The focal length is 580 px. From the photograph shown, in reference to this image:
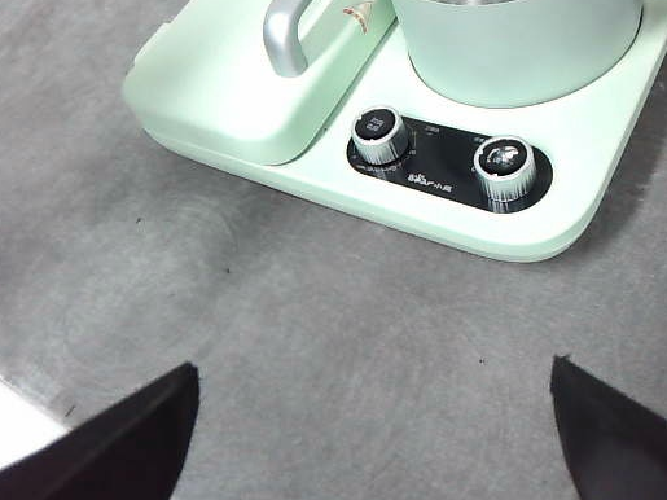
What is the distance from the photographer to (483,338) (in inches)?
13.68

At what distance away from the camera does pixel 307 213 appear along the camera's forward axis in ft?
1.453

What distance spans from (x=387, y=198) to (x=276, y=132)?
0.284 ft

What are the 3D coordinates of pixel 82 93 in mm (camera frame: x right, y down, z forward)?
(-258, -161, 622)

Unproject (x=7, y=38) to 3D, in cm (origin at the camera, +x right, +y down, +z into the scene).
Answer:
(-39.5, -25.8, 73.6)

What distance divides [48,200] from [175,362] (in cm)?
23.6

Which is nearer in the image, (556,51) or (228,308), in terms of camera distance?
(556,51)

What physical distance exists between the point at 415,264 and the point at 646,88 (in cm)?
17.9

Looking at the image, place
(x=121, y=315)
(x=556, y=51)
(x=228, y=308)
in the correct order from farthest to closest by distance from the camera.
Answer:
(x=121, y=315) → (x=228, y=308) → (x=556, y=51)

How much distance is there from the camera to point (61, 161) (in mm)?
575

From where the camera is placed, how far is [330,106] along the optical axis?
1.314 ft

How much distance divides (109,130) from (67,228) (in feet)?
0.363

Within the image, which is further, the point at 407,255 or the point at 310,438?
the point at 407,255

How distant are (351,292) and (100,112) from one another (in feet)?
1.162

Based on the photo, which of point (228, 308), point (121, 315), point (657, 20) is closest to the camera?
point (657, 20)

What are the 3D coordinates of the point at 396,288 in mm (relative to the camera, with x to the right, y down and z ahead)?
(42, 25, 385)

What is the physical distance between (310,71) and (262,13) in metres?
0.082

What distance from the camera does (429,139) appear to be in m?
0.366

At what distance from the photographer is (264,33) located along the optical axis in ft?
1.227

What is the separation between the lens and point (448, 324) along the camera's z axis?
0.360m

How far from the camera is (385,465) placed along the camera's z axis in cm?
33.1

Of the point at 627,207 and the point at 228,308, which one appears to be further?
the point at 228,308

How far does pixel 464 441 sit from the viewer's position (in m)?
0.323
